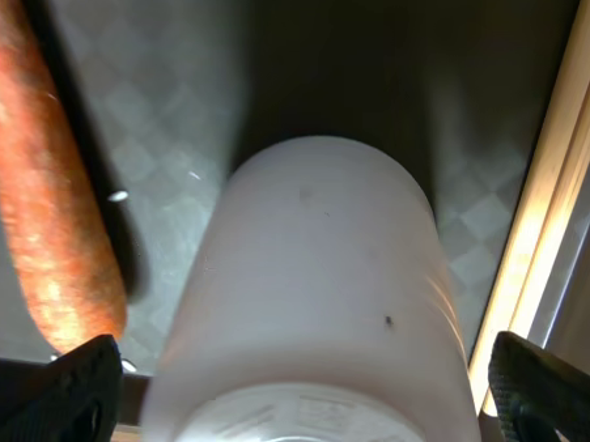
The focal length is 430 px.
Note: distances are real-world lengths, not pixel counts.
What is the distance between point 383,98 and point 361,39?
1.8cm

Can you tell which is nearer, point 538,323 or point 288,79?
point 288,79

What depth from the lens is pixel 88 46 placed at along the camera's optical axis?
12.6 centimetres

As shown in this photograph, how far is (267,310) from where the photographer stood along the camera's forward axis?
73 millimetres

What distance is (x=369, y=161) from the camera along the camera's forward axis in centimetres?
12.1

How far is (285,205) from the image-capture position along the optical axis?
10.0cm

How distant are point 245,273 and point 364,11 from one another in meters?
0.081

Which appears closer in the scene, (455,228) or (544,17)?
(544,17)

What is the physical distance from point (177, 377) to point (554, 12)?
129 millimetres

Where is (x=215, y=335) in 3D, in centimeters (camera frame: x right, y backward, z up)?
(-1.4, -7.3, -2.0)

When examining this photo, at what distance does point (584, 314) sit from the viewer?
0.145 meters

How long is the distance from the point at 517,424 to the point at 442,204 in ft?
0.226

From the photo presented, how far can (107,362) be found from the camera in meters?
0.092

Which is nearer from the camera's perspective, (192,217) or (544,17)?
(544,17)

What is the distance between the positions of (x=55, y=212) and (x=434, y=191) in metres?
0.115

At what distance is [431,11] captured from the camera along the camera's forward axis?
114 mm

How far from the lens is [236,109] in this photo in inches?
5.10

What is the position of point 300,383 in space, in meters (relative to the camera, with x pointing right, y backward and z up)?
(0.001, -0.062, -0.024)

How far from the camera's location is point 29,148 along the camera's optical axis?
116 mm

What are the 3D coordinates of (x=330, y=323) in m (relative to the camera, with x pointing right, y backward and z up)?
(0.006, -0.069, -0.017)

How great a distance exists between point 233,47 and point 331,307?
0.283ft
